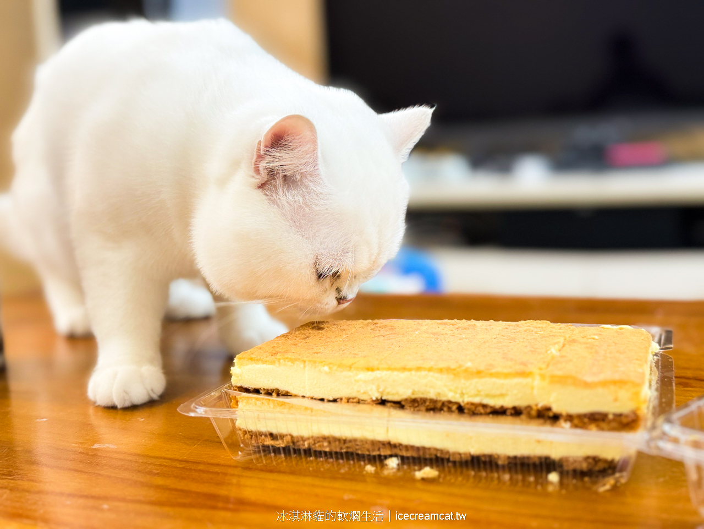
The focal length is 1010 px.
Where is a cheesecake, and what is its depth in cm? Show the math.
Position in the image: (446, 387)
Edges: (235, 387), (647, 387)
Apparent span = 647 − 235 = 412 px
Actual span ≈ 16.5 cm
Depth = focal length × actual span ÷ apparent span = 1010 × 16.5 ÷ 412 = 40.4 cm
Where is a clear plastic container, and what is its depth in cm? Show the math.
Position in the image: (449, 432)
Edges: (181, 411), (703, 443)
Apparent span = √((703 − 181)² + (443 − 411)²) = 523 px
Actual span ≈ 20.4 cm
Depth = focal length × actual span ÷ apparent span = 1010 × 20.4 ÷ 523 = 39.4 cm
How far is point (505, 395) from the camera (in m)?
0.390
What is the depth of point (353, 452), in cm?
41.0
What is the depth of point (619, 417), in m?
0.376
